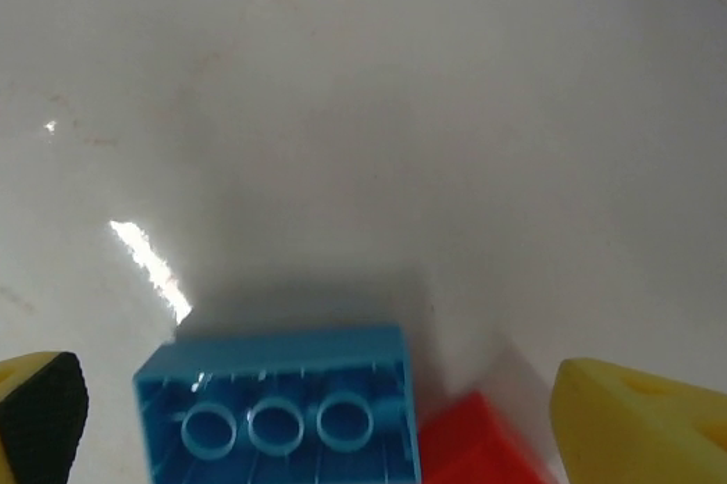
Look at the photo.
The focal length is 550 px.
What move in the plane perpendicular to the gripper's axis makes the tool tip face the blue lego at 284,409 head-on? I need it in cm. Use signs: + is left and up.
=> (0.7, -3.4)
How far in front of the tool tip does the blue lego at 284,409 sit along the approach axis, ignoring sideways offset? I need it in cm.
=> 2.3
